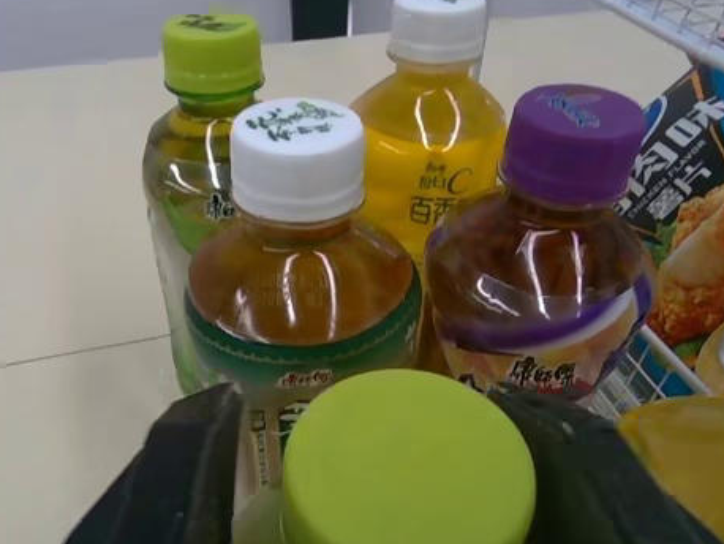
<question>Determine the physical width of the purple cap at pixel <574, 136>. A rough figure will do. Write numbers in words.</question>
<answer>three centimetres</answer>
<question>Next, the distance between the amber tea bottle at pixel <304, 296> and the purple cap at pixel <574, 136>. A rough figure will do. Write numbers in words.</question>
<answer>seven centimetres</answer>
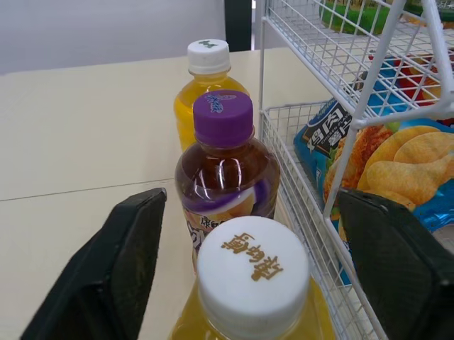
<question>Next, the distance between the amber tea bottle at pixel <228, 173> and the purple cap at pixel <223, 111>. A rough figure will do. Write numbers in words.</question>
<answer>three centimetres</answer>
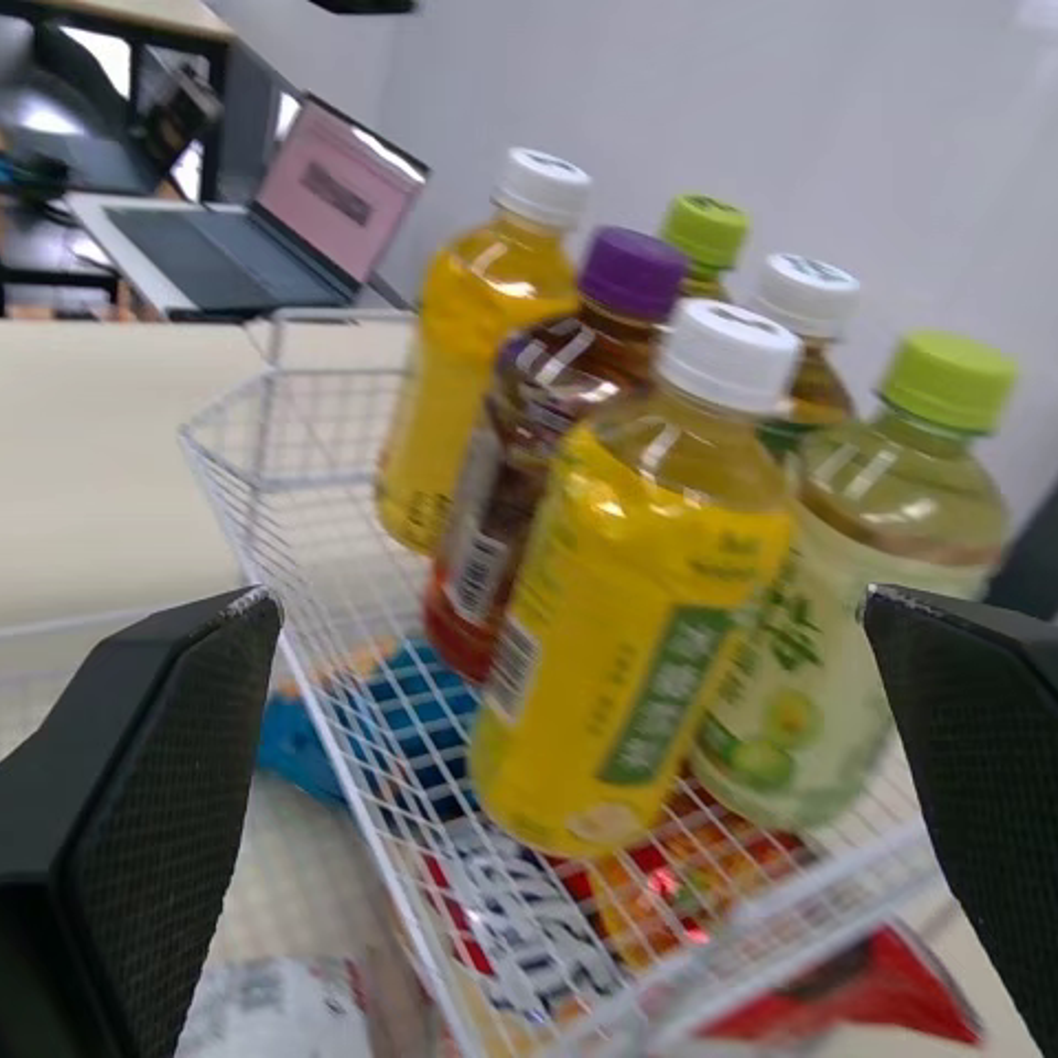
<question>Next, the distance between the purple cap at pixel <631, 274> and the laptop at pixel <314, 232>. A rough figure will do. Write numbers in words.</question>
<answer>one hundred seven centimetres</answer>
